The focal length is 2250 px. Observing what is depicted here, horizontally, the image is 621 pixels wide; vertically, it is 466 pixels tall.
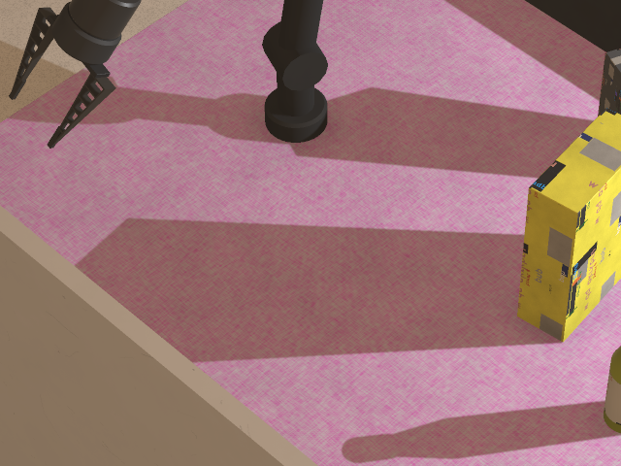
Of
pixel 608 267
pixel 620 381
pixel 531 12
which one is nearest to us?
pixel 620 381

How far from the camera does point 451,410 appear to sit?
2618mm

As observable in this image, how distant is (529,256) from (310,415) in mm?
314

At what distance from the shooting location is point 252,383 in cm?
264.7

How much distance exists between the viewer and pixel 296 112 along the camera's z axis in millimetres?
2888

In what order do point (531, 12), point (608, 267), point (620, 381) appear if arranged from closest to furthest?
point (620, 381)
point (608, 267)
point (531, 12)

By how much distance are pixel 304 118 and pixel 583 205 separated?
49.9cm

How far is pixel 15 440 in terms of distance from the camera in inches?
91.07

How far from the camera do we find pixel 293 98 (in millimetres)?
2870

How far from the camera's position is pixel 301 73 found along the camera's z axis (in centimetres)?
282.3

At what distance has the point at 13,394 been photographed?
2243 mm

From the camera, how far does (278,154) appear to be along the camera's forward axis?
9.502ft

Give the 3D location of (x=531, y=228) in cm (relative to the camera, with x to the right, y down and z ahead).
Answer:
(25.4, -0.5, 258.5)

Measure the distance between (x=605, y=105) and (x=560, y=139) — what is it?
12.1 centimetres

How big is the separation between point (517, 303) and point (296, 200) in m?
0.32

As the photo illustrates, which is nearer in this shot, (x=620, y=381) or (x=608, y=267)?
(x=620, y=381)

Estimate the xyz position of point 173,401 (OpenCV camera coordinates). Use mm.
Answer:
(-119, 146, 1952)

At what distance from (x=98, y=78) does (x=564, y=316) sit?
61.8 centimetres

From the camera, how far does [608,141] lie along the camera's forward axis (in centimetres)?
258.8

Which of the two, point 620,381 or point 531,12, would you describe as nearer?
point 620,381

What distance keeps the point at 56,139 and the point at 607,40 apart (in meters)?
0.95

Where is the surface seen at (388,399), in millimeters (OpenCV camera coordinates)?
(91, 195, 2629)

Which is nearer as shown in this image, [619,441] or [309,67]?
[619,441]
